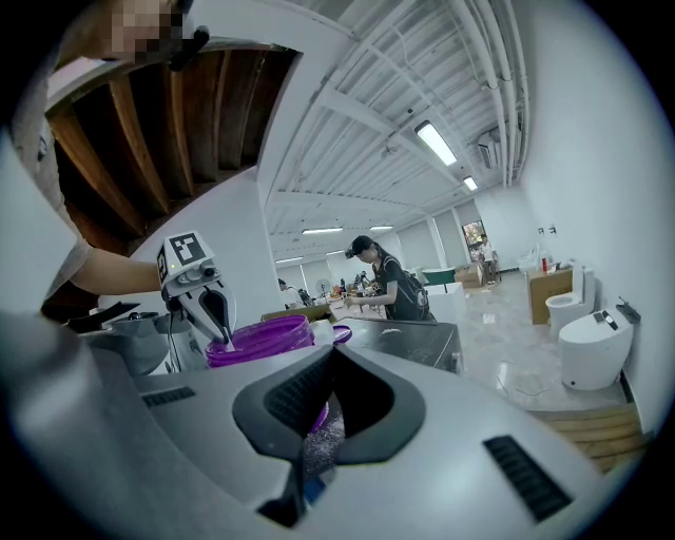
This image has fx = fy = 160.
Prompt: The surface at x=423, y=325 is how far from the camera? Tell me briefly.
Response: Depth: 45 centimetres.

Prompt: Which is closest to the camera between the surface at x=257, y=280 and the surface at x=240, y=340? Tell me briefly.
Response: That's the surface at x=240, y=340.

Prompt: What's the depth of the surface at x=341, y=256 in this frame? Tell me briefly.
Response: Roughly 480 centimetres.

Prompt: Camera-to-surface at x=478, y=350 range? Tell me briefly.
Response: That's 147 centimetres.

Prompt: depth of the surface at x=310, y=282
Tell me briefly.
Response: About 447 centimetres from the camera.

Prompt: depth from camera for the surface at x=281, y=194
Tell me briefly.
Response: About 240 centimetres.

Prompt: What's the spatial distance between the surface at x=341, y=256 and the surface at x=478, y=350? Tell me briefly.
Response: My estimate is 396 centimetres.

